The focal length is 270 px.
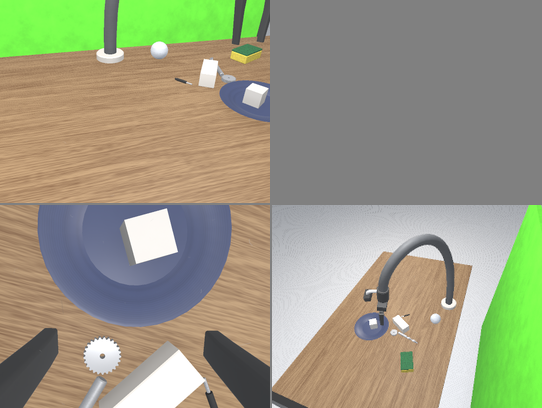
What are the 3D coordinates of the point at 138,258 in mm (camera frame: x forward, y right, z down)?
(240, 3, -42)

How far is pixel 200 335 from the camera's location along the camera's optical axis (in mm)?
303

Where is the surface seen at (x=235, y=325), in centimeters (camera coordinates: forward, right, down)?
(30.8, 11.1, 2.1)

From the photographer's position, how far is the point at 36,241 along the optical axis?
265mm

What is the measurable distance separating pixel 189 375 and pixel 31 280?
0.593 feet

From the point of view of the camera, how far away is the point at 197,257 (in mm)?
283

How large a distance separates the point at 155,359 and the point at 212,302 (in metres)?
0.090

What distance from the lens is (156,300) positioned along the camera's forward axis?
0.279 meters

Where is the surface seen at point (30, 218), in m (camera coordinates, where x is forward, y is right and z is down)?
(0.262, -0.104, -0.087)

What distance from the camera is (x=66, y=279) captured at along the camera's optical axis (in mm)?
259

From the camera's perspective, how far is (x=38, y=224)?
0.248 meters

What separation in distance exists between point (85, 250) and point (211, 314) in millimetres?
152

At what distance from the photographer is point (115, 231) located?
27.3 centimetres

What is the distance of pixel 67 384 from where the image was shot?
0.284 metres

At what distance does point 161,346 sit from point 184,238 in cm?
11.6

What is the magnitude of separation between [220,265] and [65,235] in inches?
6.23

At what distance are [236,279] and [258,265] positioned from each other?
0.029m

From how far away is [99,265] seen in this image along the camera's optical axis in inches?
10.76
